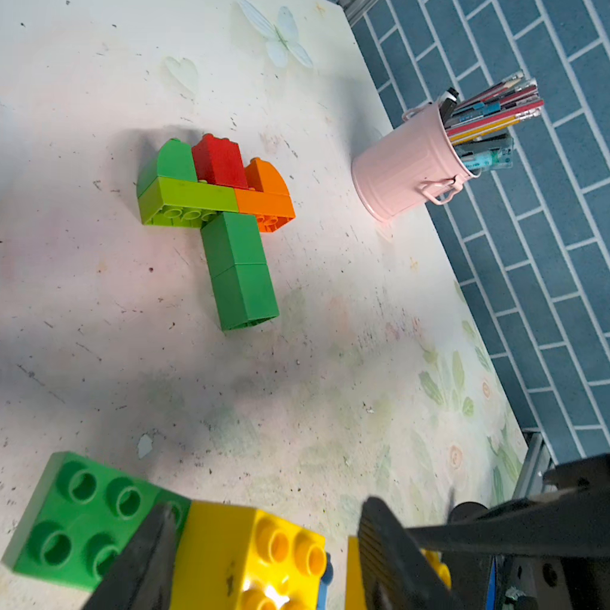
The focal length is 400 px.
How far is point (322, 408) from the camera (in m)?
0.351
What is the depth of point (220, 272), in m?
0.302
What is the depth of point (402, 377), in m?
0.446
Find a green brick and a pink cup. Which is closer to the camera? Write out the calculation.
Green brick: pixel (243, 284), depth ≈ 28.8 cm
Pink cup: pixel (410, 170), depth ≈ 45.8 cm
Compare the depths: 28.8 < 45.8
Closer: green brick
